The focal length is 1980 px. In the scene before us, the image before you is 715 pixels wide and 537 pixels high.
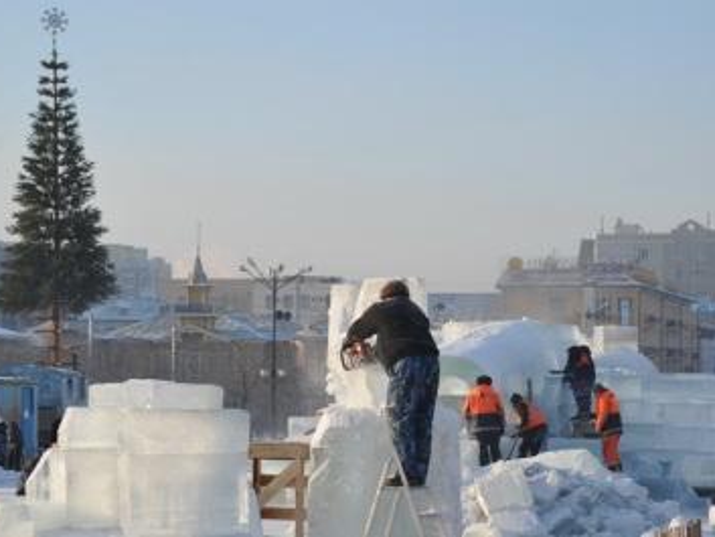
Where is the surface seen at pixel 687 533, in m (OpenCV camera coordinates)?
(2.39, 1.92, 14.30)

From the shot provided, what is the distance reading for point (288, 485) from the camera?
11.4 meters

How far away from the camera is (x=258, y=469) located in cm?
1183

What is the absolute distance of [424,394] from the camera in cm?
1122

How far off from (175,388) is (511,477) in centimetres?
756

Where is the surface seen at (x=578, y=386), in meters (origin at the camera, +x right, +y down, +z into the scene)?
(3.10, 1.65, 27.79)

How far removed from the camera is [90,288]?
66.1 meters

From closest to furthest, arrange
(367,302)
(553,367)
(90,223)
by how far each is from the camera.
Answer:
(367,302), (553,367), (90,223)

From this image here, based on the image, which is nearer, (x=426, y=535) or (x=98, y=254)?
(x=426, y=535)

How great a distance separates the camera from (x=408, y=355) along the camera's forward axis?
1142 centimetres

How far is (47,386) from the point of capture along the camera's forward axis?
163ft

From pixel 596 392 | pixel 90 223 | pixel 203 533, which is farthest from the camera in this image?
pixel 90 223

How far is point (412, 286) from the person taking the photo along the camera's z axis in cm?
1442

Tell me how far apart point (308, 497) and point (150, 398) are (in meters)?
1.25

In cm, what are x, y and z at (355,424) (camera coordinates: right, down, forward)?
(-1, 88, 1118)

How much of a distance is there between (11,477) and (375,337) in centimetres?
2476

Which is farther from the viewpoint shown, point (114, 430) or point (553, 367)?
point (553, 367)

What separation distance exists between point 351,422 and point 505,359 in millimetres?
18694

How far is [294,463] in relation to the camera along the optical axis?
11.4 metres

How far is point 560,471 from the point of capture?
20.8m

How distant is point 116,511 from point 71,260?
55.4 m

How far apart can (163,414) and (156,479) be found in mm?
351

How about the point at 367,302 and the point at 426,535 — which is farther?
the point at 367,302
